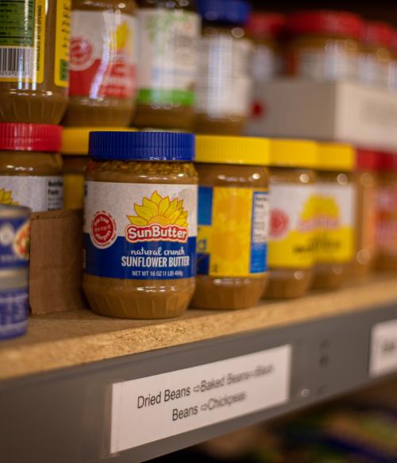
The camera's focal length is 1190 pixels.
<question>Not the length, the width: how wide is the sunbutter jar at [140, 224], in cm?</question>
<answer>8 cm.</answer>
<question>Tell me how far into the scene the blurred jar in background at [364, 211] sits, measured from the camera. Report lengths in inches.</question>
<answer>45 in.</answer>
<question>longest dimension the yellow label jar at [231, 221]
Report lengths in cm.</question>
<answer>13 cm.</answer>
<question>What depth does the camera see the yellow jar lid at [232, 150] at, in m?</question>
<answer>0.90 m.</answer>
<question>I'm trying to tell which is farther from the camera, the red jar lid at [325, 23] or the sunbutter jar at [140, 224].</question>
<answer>The red jar lid.</answer>
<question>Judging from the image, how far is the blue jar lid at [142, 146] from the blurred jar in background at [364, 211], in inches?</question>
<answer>15 in.</answer>
